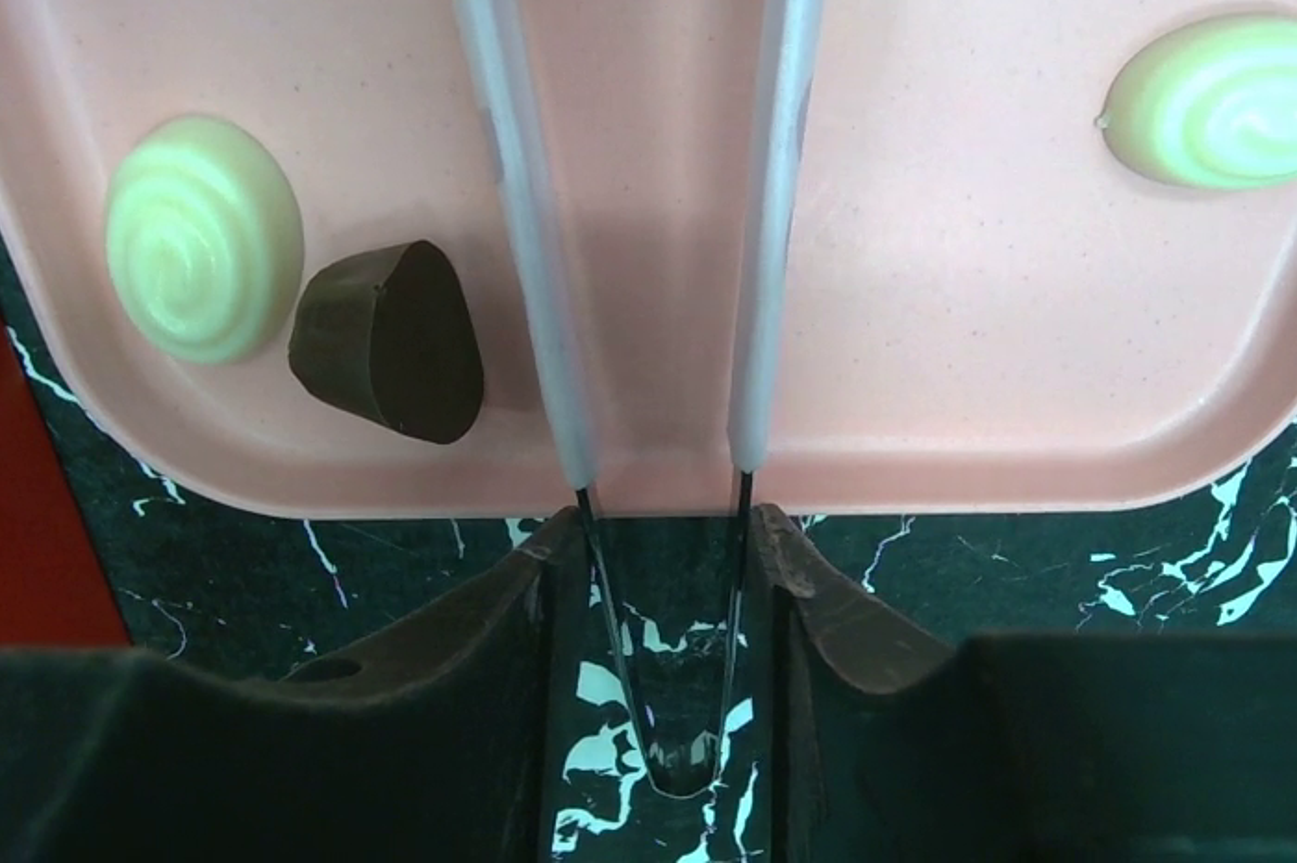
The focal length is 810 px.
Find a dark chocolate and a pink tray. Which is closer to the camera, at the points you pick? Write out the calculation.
Dark chocolate: pixel (384, 352), depth ≈ 11.6 cm
Pink tray: pixel (1066, 326), depth ≈ 15.1 cm
Comparison: 11.6 < 15.1
Closer: dark chocolate
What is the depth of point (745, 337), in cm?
14.3
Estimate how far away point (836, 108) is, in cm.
12.8
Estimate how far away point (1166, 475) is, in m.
0.16
